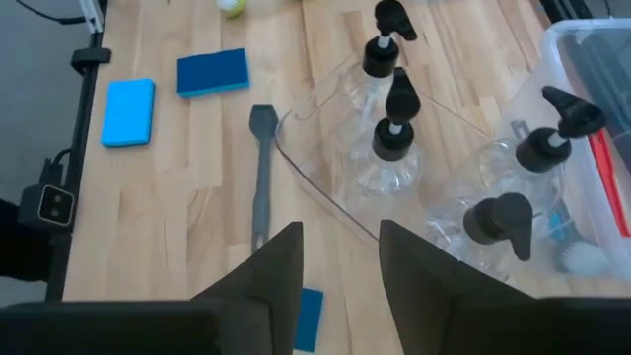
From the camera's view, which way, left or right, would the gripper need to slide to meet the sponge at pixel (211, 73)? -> left
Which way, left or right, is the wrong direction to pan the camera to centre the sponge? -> right
